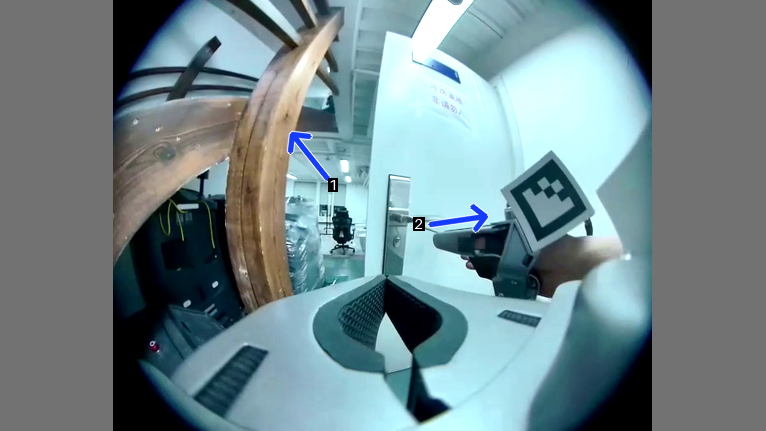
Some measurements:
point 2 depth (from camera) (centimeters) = 48.9
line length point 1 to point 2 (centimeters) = 85.9
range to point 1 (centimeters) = 36.0
